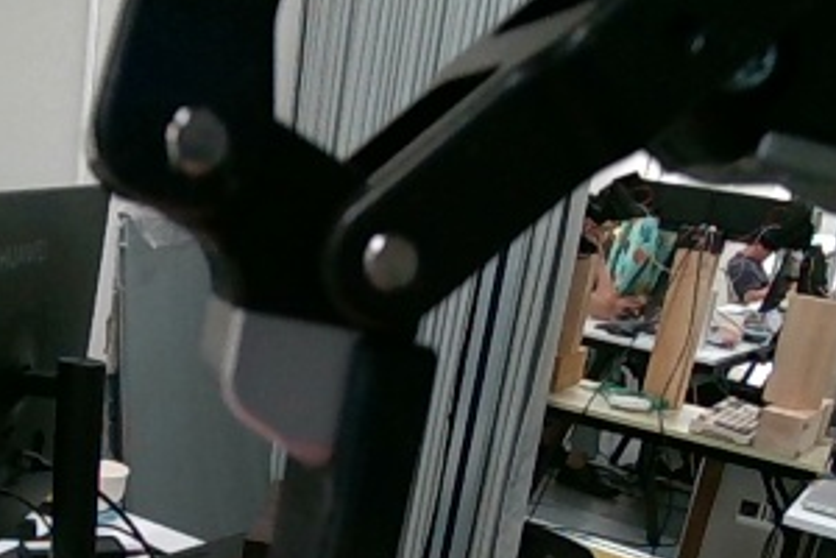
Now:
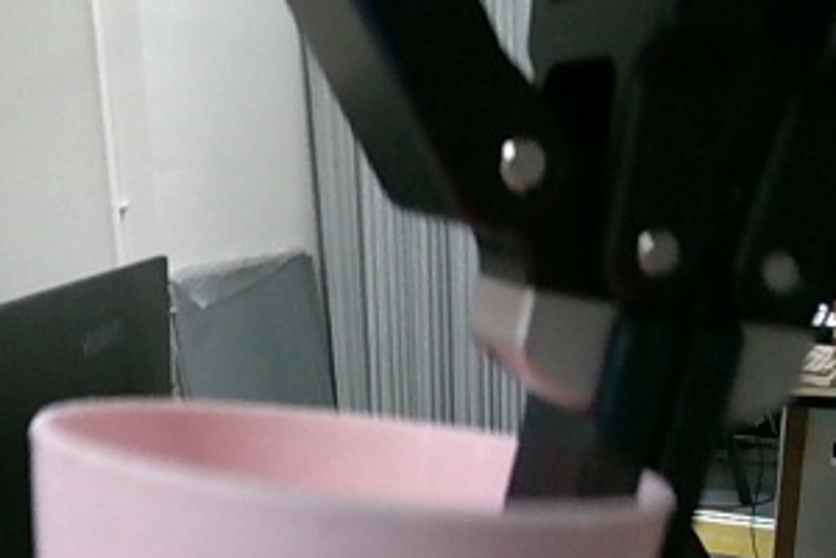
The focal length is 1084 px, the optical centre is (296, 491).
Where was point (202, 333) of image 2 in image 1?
[148, 273]
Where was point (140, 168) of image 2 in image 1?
hidden
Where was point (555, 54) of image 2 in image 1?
moved
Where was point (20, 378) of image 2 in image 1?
out of view
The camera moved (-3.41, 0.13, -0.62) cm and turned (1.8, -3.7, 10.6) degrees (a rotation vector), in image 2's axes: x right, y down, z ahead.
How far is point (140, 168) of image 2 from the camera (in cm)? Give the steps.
Match in image 1: hidden, so can't triangulate
Depth by eye ≈ 220.4 cm
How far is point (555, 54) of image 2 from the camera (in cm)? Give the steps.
Match in image 1: it moved, so can't triangulate
Depth by eye ≈ 13.7 cm
